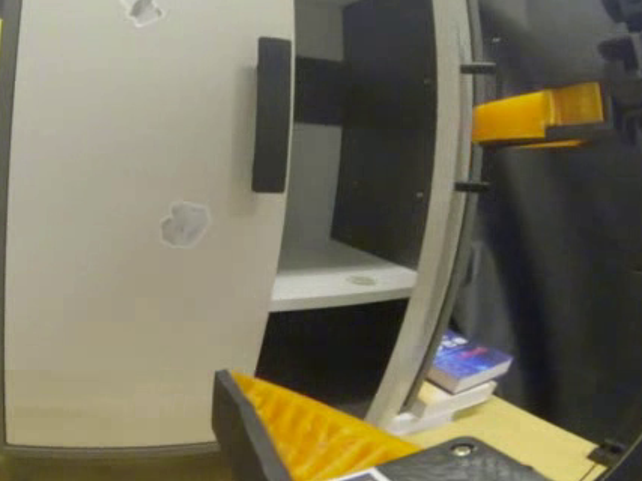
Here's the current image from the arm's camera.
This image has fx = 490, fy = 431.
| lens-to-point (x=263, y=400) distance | 14.5 cm |
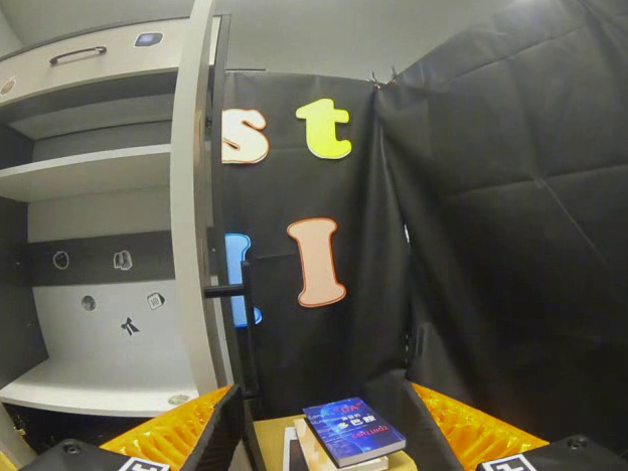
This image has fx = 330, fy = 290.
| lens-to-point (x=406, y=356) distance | 106.9 cm |
